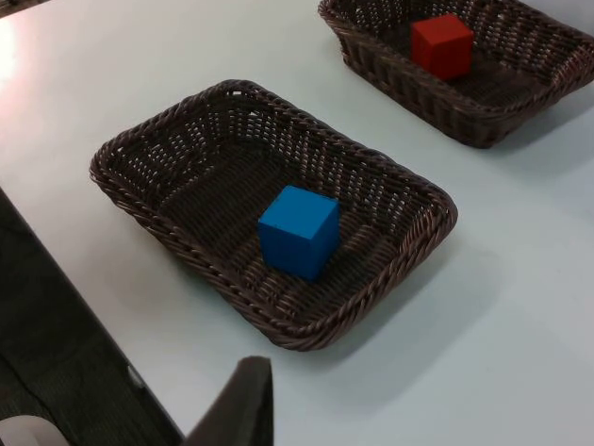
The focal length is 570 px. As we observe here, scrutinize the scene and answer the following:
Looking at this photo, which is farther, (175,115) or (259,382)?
(175,115)

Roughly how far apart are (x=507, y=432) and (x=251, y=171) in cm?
32.5

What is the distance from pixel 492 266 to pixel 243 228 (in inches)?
8.66

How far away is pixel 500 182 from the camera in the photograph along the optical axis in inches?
22.25

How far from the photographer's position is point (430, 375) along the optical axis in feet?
1.391

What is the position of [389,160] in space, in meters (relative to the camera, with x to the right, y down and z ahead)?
(0.080, -0.054, 0.497)

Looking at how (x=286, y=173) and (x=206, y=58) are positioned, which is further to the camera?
(x=206, y=58)

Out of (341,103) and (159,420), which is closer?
(341,103)

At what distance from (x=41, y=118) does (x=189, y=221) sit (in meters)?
0.264

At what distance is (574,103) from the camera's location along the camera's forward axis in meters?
0.649

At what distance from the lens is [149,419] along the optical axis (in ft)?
3.896

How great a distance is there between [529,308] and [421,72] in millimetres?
257

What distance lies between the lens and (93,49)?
2.515 feet

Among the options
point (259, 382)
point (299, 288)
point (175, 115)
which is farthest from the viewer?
point (175, 115)

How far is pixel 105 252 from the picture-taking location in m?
0.520

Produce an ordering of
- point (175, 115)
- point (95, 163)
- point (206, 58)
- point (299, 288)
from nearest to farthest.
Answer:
1. point (299, 288)
2. point (95, 163)
3. point (175, 115)
4. point (206, 58)

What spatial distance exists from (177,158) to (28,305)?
1027 mm

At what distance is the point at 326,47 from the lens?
75.1 cm

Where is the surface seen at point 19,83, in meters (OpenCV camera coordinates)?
(-0.341, -0.172, 0.719)

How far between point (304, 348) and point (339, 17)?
1.371ft

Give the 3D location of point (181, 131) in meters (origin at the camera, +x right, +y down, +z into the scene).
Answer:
(-0.113, -0.090, 0.567)

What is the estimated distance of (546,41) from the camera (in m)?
0.639

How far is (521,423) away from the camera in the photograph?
39.7 centimetres
